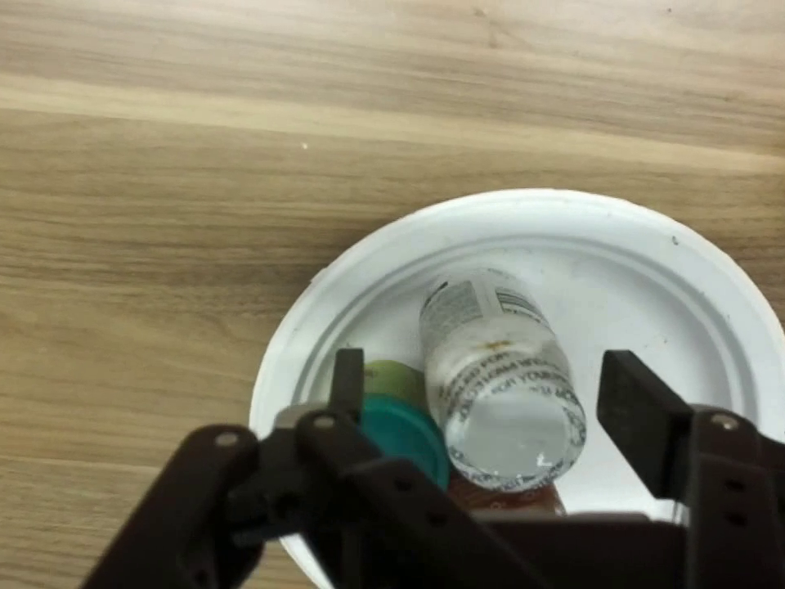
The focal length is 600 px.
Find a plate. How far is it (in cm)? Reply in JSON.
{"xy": [639, 289], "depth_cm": 23.3}
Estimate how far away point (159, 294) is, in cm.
24.6
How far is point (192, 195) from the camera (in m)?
0.233
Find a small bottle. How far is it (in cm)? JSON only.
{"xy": [508, 415], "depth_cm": 16.6}
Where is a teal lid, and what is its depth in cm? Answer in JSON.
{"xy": [402, 430], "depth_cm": 19.9}
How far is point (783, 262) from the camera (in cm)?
23.8
